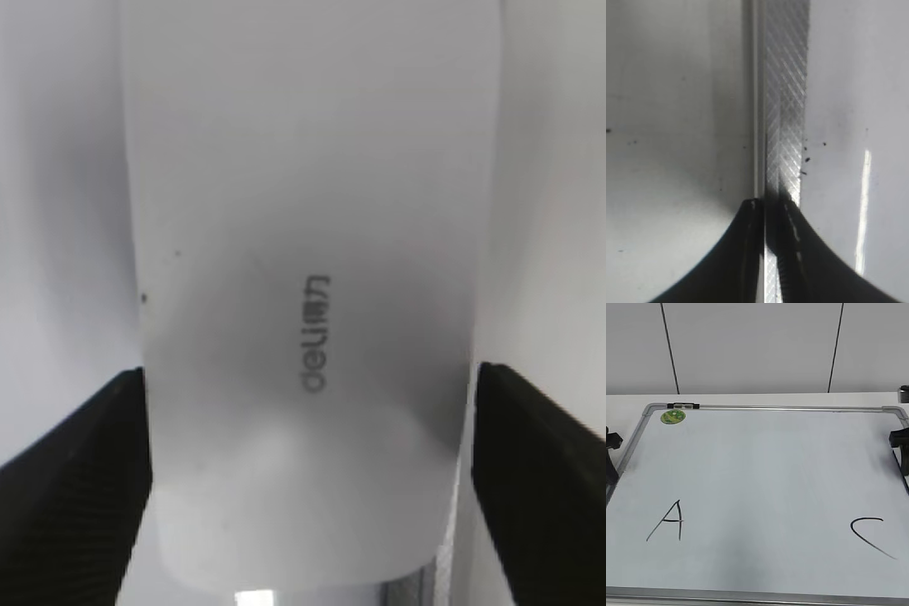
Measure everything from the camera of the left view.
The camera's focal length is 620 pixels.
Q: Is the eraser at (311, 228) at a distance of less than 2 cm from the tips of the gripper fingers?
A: no
